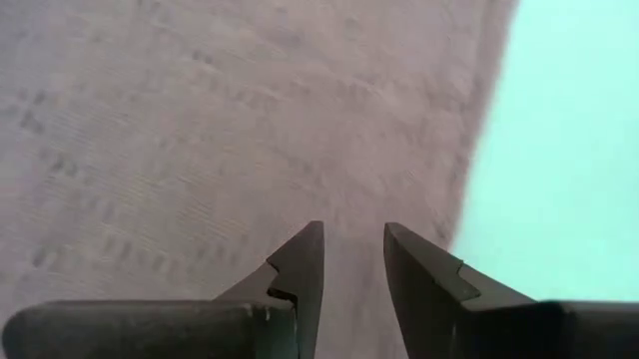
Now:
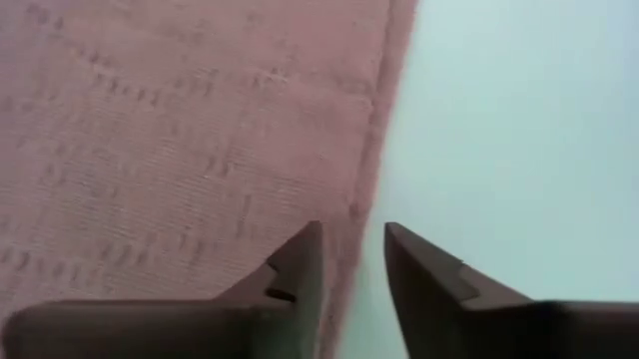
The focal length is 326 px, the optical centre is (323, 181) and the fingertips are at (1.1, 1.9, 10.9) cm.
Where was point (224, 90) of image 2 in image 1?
[320, 97]
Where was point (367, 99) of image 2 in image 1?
[458, 118]
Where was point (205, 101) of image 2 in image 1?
[302, 106]
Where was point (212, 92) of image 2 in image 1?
[309, 98]
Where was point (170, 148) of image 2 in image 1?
[267, 151]
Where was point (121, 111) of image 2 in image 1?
[221, 109]
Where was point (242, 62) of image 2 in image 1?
[339, 70]
